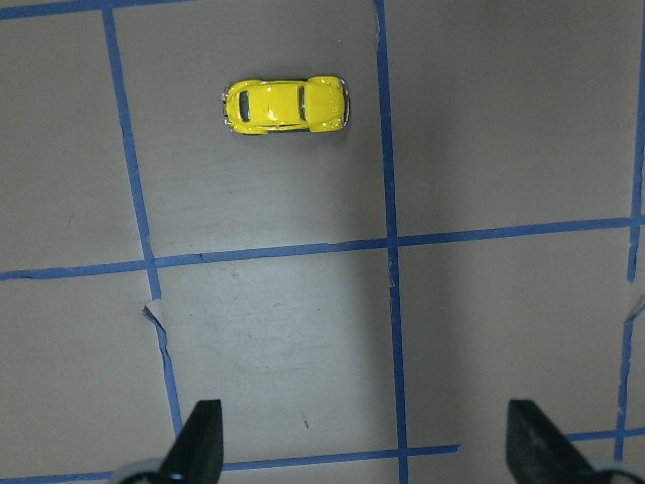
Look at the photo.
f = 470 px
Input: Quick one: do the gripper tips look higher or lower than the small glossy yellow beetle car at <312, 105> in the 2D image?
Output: The gripper tips are lower in the 2D image.
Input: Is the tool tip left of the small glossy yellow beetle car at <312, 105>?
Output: no
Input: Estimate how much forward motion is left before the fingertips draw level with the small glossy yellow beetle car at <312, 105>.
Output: 26.5 cm or so.
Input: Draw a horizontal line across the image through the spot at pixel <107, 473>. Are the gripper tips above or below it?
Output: The gripper tips appear above the spot at pixel <107, 473> in the image.
